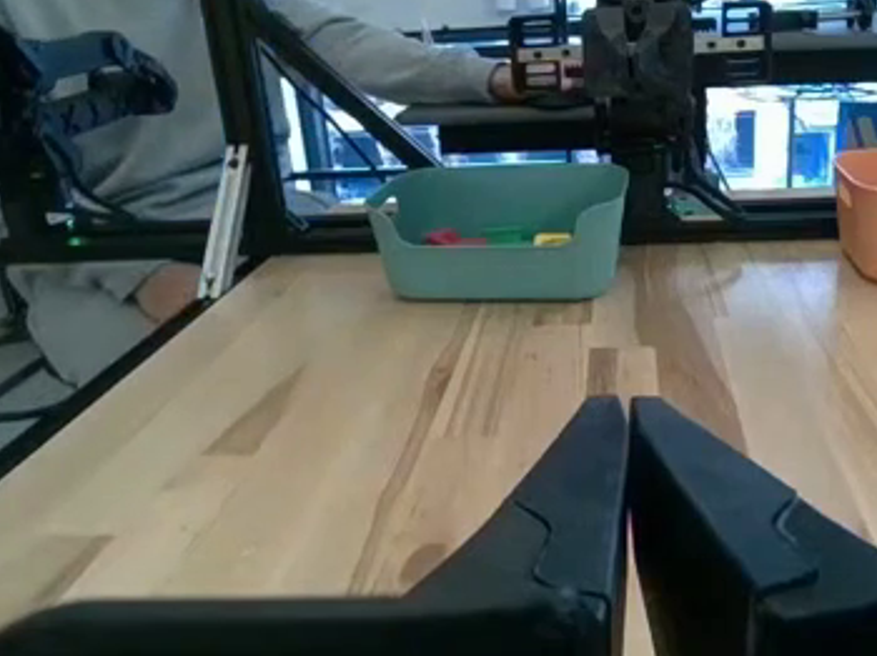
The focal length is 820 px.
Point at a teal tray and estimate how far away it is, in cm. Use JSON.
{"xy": [537, 199], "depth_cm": 72.0}
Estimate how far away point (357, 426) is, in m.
0.470
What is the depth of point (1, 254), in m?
0.808
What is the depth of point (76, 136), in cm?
79.9
